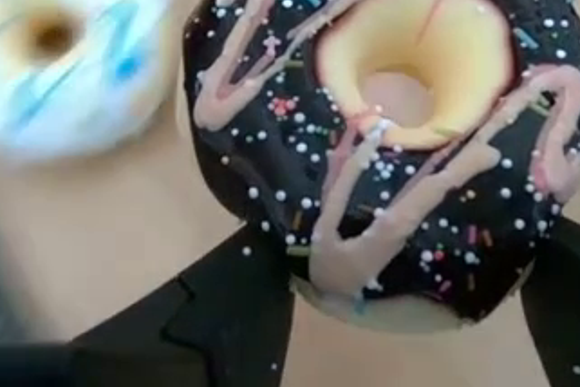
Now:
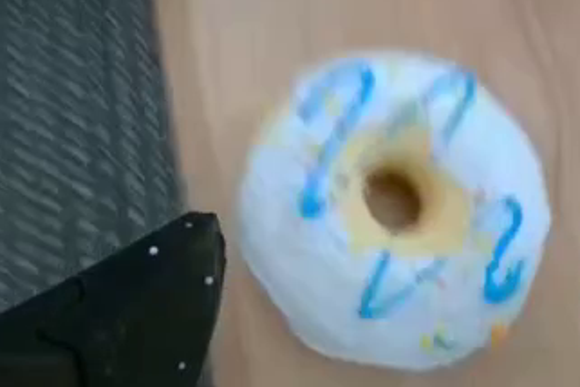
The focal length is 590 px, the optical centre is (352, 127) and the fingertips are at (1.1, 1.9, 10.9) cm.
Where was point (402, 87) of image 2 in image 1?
out of view
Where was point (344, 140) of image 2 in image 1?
out of view
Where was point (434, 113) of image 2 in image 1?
out of view
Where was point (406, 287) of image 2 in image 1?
[49, 90]
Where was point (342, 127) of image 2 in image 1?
out of view
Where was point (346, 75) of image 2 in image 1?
out of view
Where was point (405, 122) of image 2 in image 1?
out of view
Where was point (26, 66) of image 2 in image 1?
out of view
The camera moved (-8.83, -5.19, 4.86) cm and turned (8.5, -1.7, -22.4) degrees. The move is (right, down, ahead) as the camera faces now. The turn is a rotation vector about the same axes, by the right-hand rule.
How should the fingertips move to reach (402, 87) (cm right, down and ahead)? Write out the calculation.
Same point in image 1: out of view, so can't triangulate
Depth by eye ≈ 14.6 cm
Right of the camera = (x - centre x) · depth / focal length = (402 - 352) · 14.6 / 590 = 1.2 cm
Down from the camera = (y - centre y) · depth / focal length = (87 - 127) · 14.6 / 590 = -1.0 cm
Offset = (right, down, depth) - fingertips = (1.2, -1.0, 14.6) - (1.1, 1.9, 10.9) = (0.1, -2.9, 3.7) cm
Is that point where the fingertips would close? no
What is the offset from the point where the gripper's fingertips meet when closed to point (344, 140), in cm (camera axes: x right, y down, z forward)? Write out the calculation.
Same point in image 1: out of view, so can't triangulate
Depth by eye ≈ 14.1 cm
Right of the camera = (x - centre x) · depth / focal length = (344 - 352) · 14.1 / 590 = -0.2 cm
Down from the camera = (y - centre y) · depth / focal length = (140 - 127) · 14.1 / 590 = 0.3 cm
Offset = (right, down, depth) - fingertips = (-0.2, 0.3, 14.1) - (1.1, 1.9, 10.9) = (-1.3, -1.6, 3.2) cm
Is that point where the fingertips would close? no
